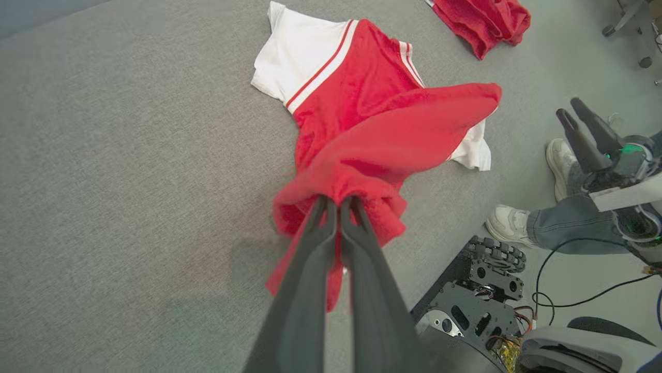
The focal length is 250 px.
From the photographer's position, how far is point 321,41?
11.26 inches

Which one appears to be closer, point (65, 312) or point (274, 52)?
point (65, 312)

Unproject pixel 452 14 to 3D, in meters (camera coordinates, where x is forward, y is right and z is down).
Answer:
(0.377, 0.187, -0.254)

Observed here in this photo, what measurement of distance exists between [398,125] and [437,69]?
0.242 meters

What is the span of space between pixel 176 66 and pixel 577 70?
1.728 meters

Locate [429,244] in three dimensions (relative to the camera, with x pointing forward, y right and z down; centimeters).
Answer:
(30.8, 12.1, 7.8)

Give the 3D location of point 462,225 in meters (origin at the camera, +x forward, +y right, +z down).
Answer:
(0.334, 0.175, 0.059)

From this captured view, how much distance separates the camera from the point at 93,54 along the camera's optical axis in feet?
0.735

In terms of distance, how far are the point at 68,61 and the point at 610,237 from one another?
39.52 inches

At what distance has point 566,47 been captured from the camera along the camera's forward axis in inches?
47.38

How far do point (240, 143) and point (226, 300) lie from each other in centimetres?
14.4

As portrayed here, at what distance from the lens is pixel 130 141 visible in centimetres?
21.8

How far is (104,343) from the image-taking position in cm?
18.7

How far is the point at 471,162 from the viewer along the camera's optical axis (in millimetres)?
323

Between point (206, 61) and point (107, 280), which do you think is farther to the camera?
point (206, 61)

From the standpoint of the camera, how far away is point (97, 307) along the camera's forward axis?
189mm

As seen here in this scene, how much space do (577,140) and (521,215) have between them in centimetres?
53.5

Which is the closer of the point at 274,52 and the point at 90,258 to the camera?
the point at 90,258

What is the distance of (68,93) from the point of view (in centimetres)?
21.1

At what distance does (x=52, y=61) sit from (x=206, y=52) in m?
0.134

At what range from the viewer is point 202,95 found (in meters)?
0.245
